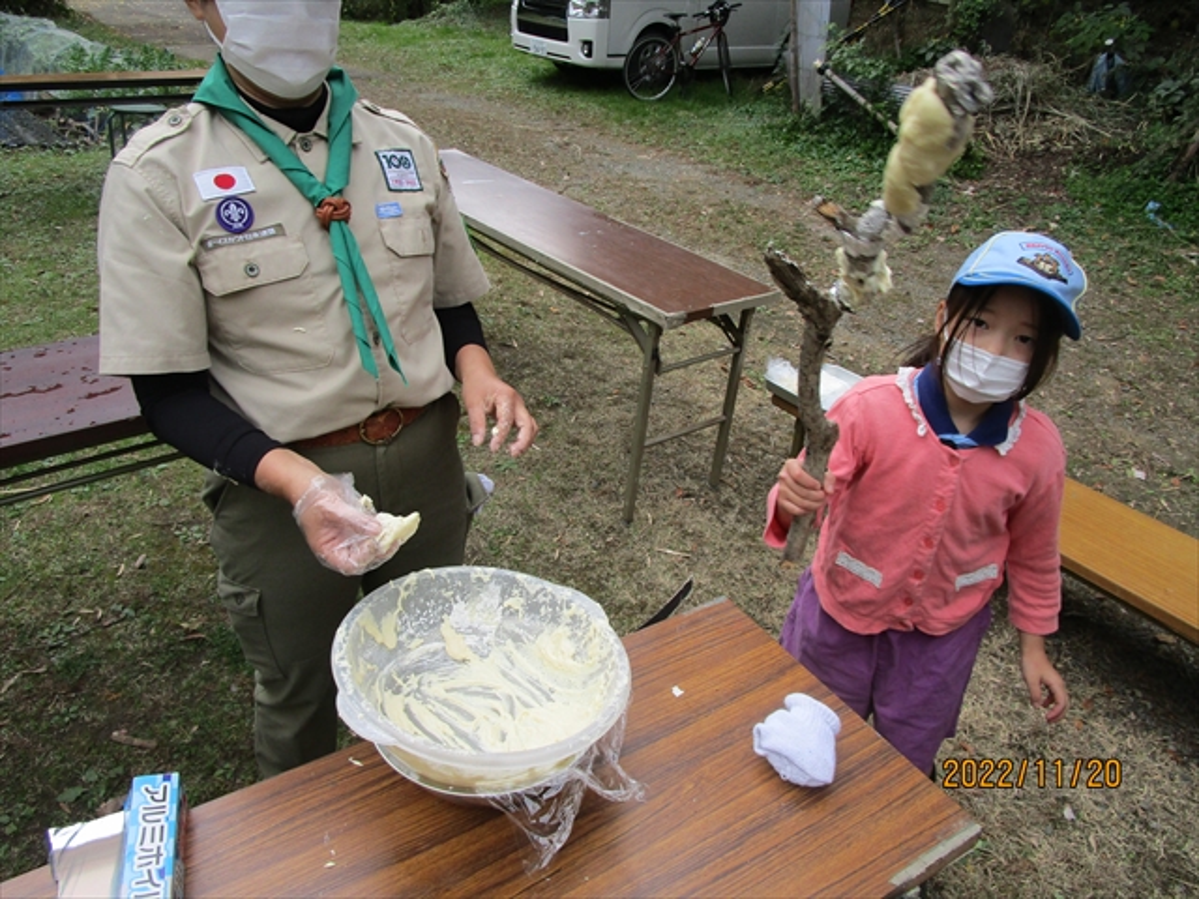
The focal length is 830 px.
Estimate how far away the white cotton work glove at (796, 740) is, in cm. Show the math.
Endpoints: (797, 692), (797, 786)
Real span ≈ 15.3 cm
Apparent span = 786 - 692 = 94 px
Depth = focal length * real span / apparent span = 830 * 15.3 / 94 = 135.1 cm
